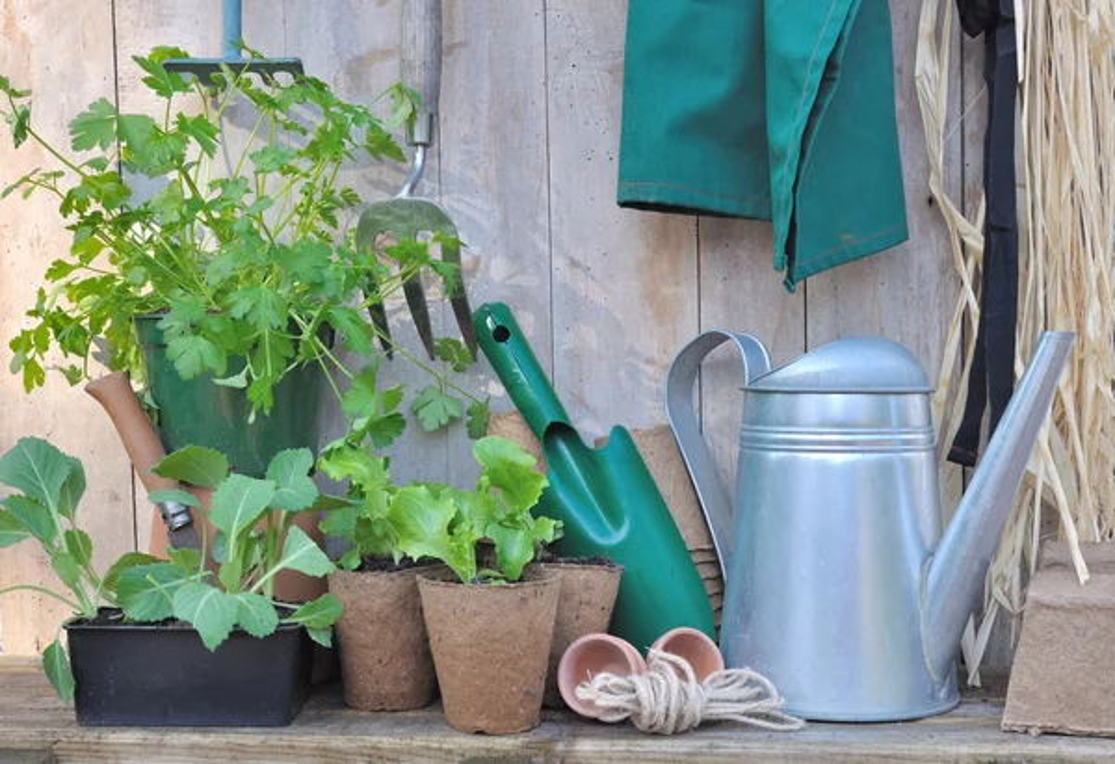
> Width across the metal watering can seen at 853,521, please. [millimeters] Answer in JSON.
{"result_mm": 238}
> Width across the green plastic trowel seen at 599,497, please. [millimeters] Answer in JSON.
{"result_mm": 81}
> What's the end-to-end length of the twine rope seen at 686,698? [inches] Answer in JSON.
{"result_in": 5.4}
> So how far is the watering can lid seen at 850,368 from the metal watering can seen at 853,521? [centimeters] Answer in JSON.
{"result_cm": 9.6}
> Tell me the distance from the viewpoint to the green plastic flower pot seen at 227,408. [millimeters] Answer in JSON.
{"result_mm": 1327}
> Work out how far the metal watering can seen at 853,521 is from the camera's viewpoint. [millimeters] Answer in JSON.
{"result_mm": 1245}
